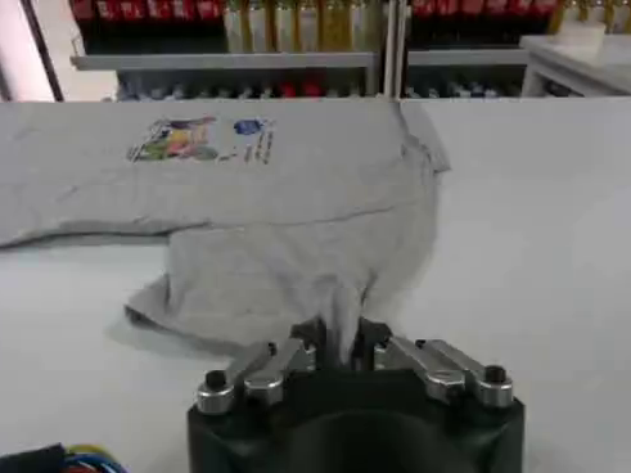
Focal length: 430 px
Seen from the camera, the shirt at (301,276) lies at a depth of 26.6 cm.
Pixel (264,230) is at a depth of 31.2 cm.
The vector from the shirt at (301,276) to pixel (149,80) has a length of 150.3 cm.
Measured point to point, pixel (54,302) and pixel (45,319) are 1.4 cm apart.
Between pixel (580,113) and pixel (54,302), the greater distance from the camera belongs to pixel (580,113).
